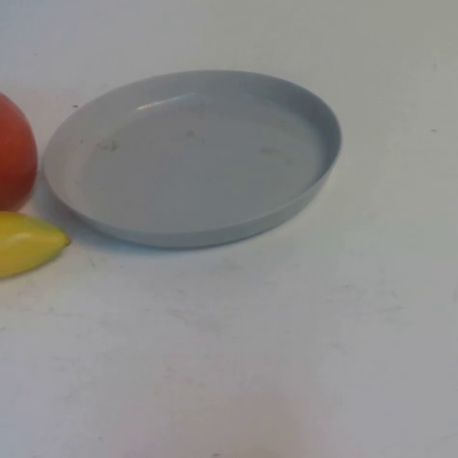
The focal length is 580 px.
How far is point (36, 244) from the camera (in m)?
0.299
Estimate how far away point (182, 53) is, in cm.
49.7
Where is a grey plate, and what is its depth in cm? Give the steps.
Pixel: (194, 154)
Edge pixels: (45, 176), (340, 143)
Apparent size = √((340 − 45)² + (176 − 143)²) = 297 px
Real size ≈ 18.1 cm
Depth = focal length × real size / apparent size = 580 × 18.1 / 297 = 35.3 cm
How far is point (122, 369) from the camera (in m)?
0.262
